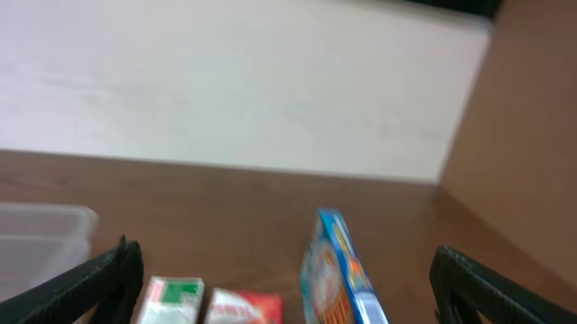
Pixel column 471, row 115 sits 645 mm from the camera.
As far as I can tell, pixel column 187, row 207 is 473 mm from the camera.
The Euclidean distance from pixel column 187, row 207 to pixel column 433, row 81 measures 561 mm.
Weighing pixel column 470, row 245 against pixel column 433, row 81 for camera distance, the nearer is pixel column 470, row 245.
The estimated depth of pixel column 119, row 175 from the camera is 531 mm.
The photo places pixel column 296, row 202 at a depth of 541 mm.
From the lens, pixel column 547, row 77 is about 501 mm away.
